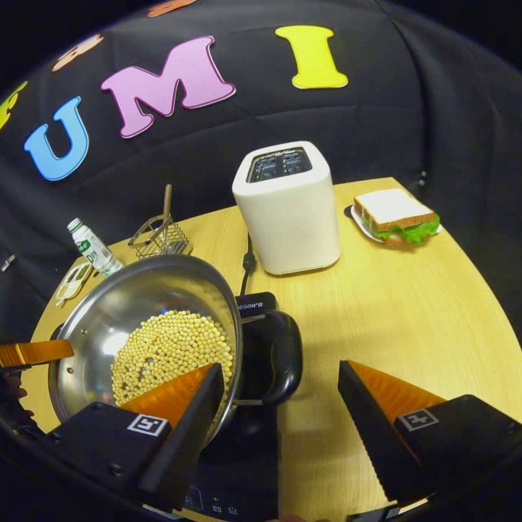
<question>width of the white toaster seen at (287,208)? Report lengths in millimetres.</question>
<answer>117 mm.</answer>
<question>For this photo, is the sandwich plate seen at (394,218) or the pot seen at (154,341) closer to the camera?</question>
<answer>The pot.</answer>
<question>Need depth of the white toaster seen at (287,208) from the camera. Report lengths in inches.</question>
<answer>10 in.</answer>
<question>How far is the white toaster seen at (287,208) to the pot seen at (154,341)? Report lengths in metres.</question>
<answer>0.25 m.</answer>
